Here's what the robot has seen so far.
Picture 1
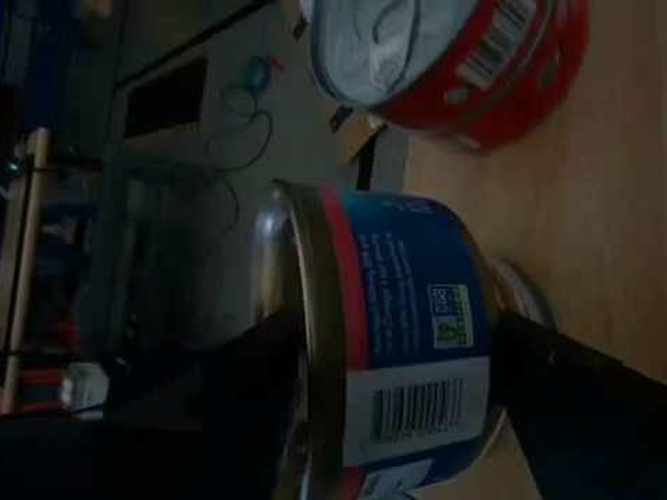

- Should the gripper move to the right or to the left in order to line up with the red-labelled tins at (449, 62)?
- right
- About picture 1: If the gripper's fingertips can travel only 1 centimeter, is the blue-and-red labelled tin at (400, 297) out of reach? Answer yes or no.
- yes
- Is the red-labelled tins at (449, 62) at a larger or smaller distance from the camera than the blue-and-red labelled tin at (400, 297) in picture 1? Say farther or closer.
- farther
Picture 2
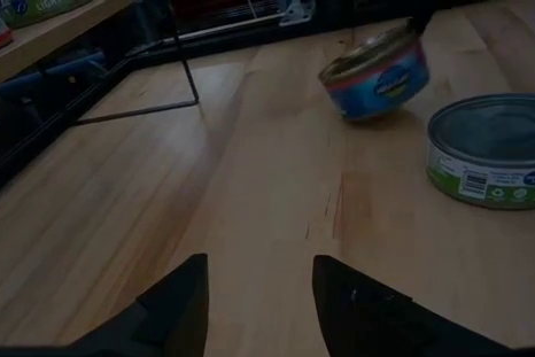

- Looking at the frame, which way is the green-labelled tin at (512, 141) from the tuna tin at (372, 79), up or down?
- down
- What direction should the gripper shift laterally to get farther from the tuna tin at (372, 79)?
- left
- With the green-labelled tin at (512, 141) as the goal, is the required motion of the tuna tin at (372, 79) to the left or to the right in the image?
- right
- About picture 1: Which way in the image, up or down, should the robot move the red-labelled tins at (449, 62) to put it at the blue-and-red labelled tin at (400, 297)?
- down
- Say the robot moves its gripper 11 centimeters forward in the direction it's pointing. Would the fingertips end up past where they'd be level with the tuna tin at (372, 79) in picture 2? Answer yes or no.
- no
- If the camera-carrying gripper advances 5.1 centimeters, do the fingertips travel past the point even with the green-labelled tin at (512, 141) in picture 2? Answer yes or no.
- no
